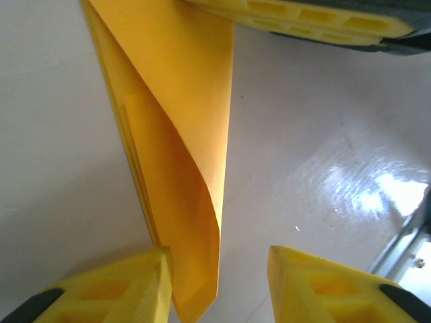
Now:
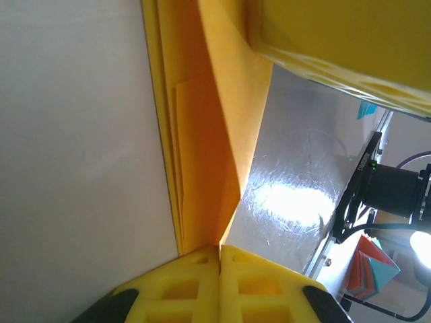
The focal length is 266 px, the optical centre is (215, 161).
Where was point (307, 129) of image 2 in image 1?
[335, 111]
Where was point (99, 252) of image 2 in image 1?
[98, 214]
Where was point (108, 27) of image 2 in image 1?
[77, 62]
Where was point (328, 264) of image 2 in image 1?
[419, 265]
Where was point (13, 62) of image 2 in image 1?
[19, 95]
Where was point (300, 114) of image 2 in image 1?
[318, 96]
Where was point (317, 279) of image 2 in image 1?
[401, 281]
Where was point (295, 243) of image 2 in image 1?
[347, 233]
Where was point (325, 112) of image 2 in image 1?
[365, 90]
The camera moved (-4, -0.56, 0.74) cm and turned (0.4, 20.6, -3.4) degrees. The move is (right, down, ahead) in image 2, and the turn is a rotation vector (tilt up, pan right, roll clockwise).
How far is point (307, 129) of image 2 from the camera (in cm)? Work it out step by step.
Match in image 1: (335, 111)
Lens distortion: small
Corrected for the turn = (335, 111) rotated by (-0.4, -20.6, 3.4) degrees = (234, 121)
Parallax in x = 234 − 307 = -73 px
Pixels from centre = 234 − 215 = 19 px
Depth = (focal length × move right − pixels from centre × move ahead) / parallax = (266 × (-4) − 19 × 0.74) / (-73) = (-1064 − 14.06) / (-73) = -1078.06 / (-73) = 14.8 cm
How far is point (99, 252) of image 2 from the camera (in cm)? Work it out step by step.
Match in image 1: (98, 214)
Lens distortion: small
Corrected for the turn = (98, 214) rotated by (-0.4, -20.6, 3.4) degrees = (-50, 219)
Parallax in x = -50 − 99 = -149 px
Pixels from centre = -50 − 215 = -265 px
Depth = (focal length × move right − pixels from centre × move ahead) / parallax = (266 × (-4) − (-265) × 0.74) / (-149) = (-1064 − (-196.1)) / (-149) = -867.9 / (-149) = 5.8 cm
